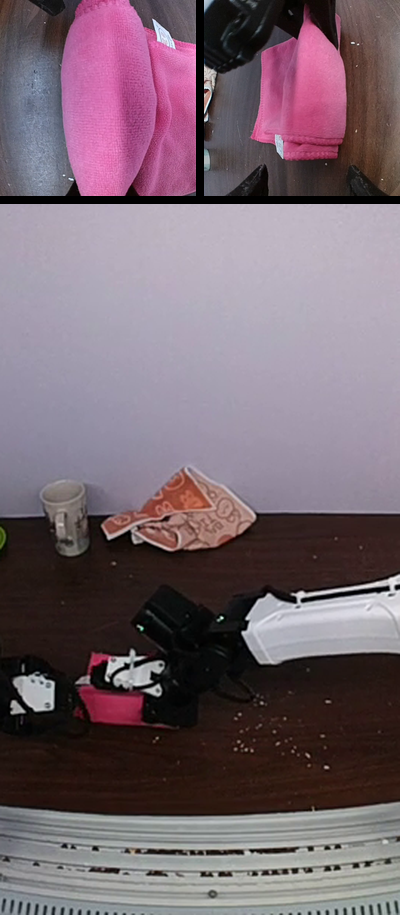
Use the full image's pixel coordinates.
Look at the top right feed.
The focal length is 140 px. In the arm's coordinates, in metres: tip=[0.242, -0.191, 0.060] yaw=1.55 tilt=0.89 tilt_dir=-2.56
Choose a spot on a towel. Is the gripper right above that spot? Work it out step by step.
Towel: pixel (306, 94)
Where the gripper would land: (334, 163)
Error right in the image ≈ 0.009 m (measured in the arm's xy plane; from this camera angle, the point appears left of the landing spot)
Error up in the image ≈ 0.056 m
Image right, in the arm's axes = (cos(yaw), sin(yaw)) = (cos(1.55), sin(1.55)) = (0.021, 1.000)
Image up, in the arm's axes = (-sin(yaw), cos(yaw)) = (-1.000, 0.021)
Move = error right * image right + error up * image up = 0.009 * (0.021, 1.000) + 0.056 * (-1.000, 0.021) = (-0.056, 0.010) m
New position = tip + move = (0.242, -0.191) + (-0.056, 0.010) = (0.186, -0.181) m
Distance to move = sqrt((-0.056)^2 + 0.010^2) = 0.057 m
Lined up (within 0.02 m)? 0.057 >= 0.02, so no
